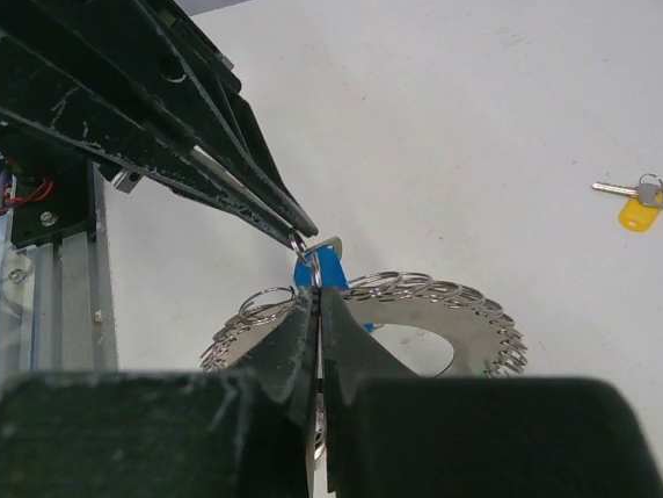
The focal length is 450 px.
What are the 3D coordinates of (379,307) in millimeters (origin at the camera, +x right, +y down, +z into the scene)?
(19, 22, 175)

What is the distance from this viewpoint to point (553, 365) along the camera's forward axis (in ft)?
0.935

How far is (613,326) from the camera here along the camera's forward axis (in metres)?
0.296

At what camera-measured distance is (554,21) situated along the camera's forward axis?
52.2 cm

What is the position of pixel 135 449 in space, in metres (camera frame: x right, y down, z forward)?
(-0.013, 0.014, 0.031)

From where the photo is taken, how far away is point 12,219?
40.9cm

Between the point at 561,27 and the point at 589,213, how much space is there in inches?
11.24

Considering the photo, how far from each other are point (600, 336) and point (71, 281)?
395mm

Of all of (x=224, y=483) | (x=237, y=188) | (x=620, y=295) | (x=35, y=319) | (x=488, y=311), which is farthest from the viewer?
(x=35, y=319)

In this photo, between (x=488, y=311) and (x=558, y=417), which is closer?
(x=558, y=417)

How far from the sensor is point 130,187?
21.5 cm

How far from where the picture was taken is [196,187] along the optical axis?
0.163 metres

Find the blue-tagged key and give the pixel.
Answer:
(323, 265)

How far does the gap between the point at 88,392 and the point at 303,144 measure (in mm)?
415

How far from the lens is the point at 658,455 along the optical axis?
0.250m

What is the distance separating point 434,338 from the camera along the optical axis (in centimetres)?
30.2

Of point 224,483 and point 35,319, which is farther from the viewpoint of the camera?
point 35,319

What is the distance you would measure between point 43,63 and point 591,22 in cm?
58.1
